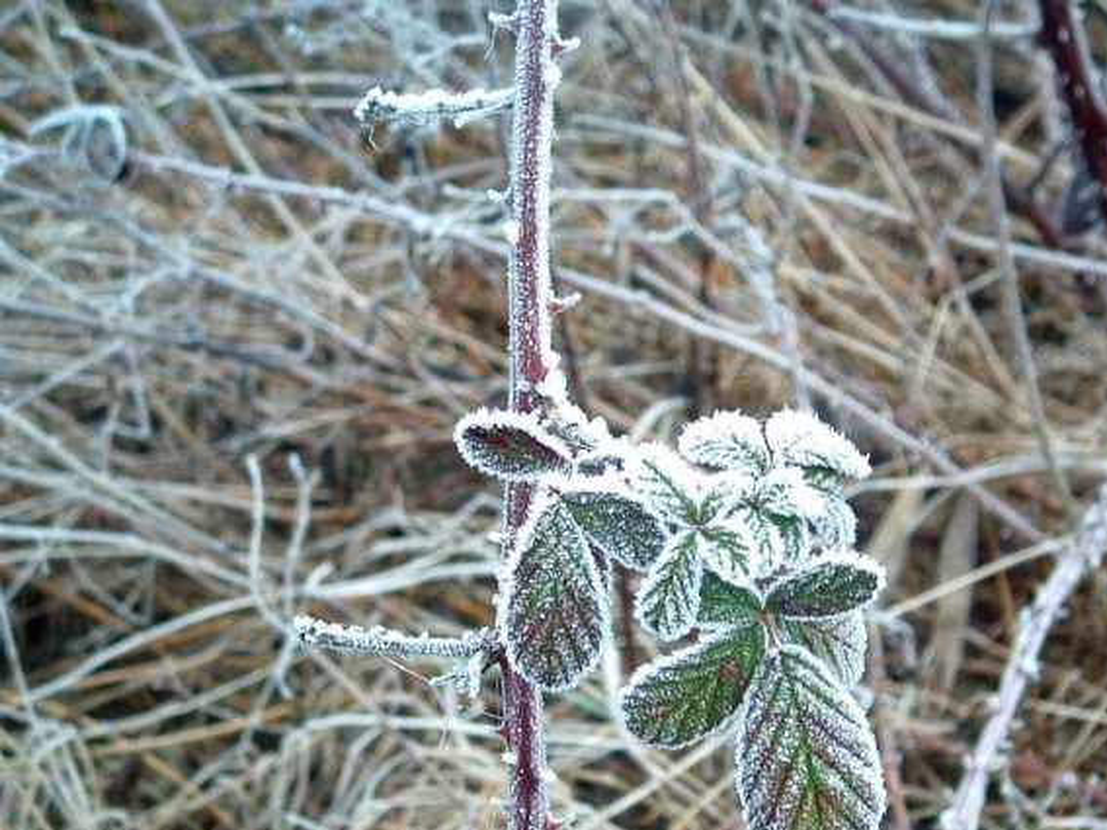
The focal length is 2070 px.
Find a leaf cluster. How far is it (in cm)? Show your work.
Location: (707, 596)
Endpoints: (551, 409), (879, 819)
Span in pixels = √((879 - 551)² + (819 - 409)²) = 525 px
Real span ≈ 9.7 cm
Distance from the camera = focal length · real span / span in pixels = 2070 · 9.7 / 525 = 38.2 cm
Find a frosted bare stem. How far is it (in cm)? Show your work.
Location: (393, 641)
Endpoints: (295, 631), (500, 651)
Span in pixels = √((500 - 295)² + (651 - 631)²) = 206 px
Real span ≈ 3.9 cm
Distance from the camera = focal length · real span / span in pixels = 2070 · 3.9 / 206 = 39.2 cm
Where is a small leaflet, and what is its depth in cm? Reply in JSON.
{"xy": [807, 768], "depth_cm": 38.0}
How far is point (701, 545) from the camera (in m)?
0.382
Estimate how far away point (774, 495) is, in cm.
39.9
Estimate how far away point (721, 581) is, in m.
0.387
